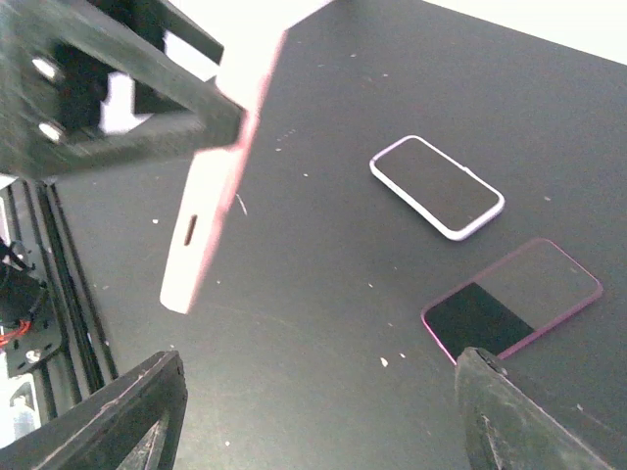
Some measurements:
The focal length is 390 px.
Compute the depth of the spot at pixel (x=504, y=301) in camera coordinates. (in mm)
Around 349mm.
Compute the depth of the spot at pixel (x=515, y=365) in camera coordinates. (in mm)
Around 323mm.
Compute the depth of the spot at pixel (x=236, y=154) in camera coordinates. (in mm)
Around 158mm.
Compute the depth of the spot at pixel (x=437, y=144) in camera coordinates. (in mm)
Around 482mm.
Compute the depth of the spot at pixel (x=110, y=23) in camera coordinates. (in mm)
Around 123mm.
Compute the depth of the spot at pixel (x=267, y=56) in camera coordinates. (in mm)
Around 144mm.
